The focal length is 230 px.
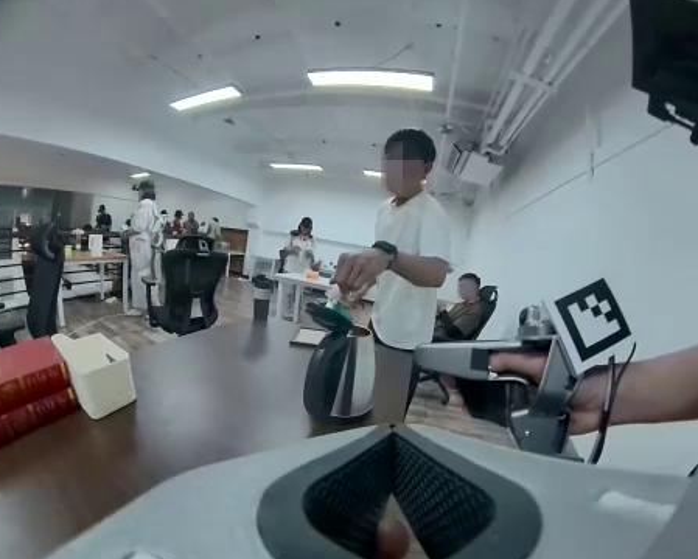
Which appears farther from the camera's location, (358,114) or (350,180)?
(350,180)

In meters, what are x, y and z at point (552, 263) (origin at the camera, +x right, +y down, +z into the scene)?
(1.668, -0.189, 1.517)

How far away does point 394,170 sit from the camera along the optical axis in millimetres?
851

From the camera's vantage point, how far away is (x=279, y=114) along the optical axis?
3.83m

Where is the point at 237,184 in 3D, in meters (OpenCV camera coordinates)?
(-2.685, -2.289, 5.404)

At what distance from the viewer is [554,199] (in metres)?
1.62

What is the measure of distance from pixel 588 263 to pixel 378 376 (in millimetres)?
1566

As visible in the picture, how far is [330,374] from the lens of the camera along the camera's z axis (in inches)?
16.80

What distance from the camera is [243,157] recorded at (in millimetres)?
5325

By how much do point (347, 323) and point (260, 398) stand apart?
326 millimetres

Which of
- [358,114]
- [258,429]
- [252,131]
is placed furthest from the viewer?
[252,131]

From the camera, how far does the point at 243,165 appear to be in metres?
5.41

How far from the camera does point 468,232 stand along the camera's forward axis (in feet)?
16.90

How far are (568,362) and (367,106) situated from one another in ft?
12.73

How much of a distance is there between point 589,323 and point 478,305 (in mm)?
2011

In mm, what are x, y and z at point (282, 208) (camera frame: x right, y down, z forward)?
(-1756, -1849, 6153)

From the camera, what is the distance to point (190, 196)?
4.94m

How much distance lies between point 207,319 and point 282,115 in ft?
12.51

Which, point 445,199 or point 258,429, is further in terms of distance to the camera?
point 445,199

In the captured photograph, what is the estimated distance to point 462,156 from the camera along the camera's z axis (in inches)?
117.28

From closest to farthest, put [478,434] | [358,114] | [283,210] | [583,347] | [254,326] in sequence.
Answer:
[583,347], [254,326], [478,434], [358,114], [283,210]

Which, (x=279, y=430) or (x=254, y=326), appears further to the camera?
(x=254, y=326)

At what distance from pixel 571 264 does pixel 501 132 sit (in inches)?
67.97
